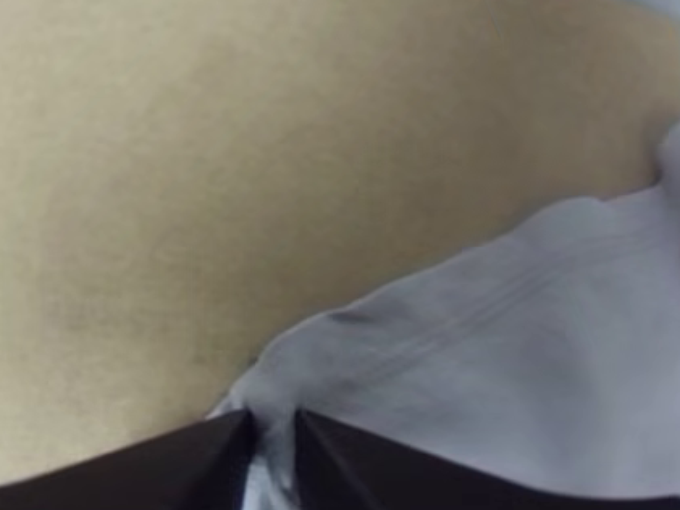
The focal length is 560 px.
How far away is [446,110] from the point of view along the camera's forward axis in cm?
15.1

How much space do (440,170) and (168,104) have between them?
0.07 m

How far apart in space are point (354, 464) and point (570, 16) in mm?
177

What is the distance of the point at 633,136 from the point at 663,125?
0.065 feet

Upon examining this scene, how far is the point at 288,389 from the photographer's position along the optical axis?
0.12 m

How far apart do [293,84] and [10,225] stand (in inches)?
3.16

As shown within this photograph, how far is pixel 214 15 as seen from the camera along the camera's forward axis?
5.70 inches

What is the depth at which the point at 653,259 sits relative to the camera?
0.15 metres

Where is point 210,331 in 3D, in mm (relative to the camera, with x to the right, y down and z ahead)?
(-28, 17, 120)

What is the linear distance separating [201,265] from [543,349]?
3.35 inches

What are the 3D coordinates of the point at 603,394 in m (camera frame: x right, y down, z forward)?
(0.070, 0.035, 0.132)

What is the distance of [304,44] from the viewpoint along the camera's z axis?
148 millimetres

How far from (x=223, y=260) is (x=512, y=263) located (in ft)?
0.23

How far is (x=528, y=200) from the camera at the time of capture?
149 millimetres

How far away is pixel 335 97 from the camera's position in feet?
0.47

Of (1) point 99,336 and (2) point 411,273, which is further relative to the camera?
(2) point 411,273

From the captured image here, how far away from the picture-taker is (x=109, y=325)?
11.5cm

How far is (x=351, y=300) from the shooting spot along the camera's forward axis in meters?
0.13

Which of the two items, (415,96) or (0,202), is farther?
(415,96)

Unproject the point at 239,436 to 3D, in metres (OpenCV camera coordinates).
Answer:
(-0.017, 0.032, 0.094)

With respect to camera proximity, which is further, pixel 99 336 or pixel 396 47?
pixel 396 47
